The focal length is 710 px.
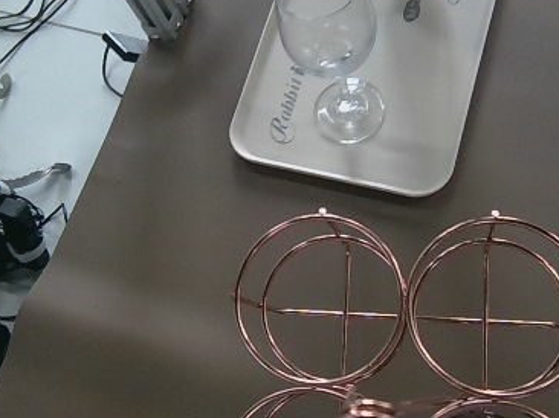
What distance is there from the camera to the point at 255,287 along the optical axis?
65.8 cm

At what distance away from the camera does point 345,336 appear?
2.031 ft

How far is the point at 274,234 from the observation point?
669 mm

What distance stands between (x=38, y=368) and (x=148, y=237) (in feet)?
0.520

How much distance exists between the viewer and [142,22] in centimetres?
75.3

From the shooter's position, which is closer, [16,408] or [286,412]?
[286,412]

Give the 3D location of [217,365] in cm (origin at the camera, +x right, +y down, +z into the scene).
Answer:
(-5.5, 14.1, 63.5)

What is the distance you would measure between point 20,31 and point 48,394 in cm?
67.2

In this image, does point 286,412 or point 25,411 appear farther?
point 25,411

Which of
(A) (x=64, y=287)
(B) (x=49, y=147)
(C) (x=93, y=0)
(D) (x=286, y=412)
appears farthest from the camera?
(C) (x=93, y=0)

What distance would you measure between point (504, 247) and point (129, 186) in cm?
37.1

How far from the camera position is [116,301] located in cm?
67.8

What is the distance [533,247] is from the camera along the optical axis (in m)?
0.627

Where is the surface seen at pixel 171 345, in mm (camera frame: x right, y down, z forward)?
(-99, 125, 651)

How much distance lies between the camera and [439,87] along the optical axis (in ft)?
2.314

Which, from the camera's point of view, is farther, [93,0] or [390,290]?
[93,0]

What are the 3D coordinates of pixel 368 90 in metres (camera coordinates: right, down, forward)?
(0.090, -0.119, 0.717)

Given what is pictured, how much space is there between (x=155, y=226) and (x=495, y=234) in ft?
1.065

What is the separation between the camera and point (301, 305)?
2.112ft

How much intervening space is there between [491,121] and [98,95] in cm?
59.2

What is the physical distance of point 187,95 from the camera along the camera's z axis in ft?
2.486

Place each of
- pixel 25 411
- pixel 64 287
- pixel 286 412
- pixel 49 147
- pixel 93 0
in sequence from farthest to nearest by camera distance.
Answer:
pixel 93 0, pixel 49 147, pixel 64 287, pixel 25 411, pixel 286 412

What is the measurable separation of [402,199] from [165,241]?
9.12 inches
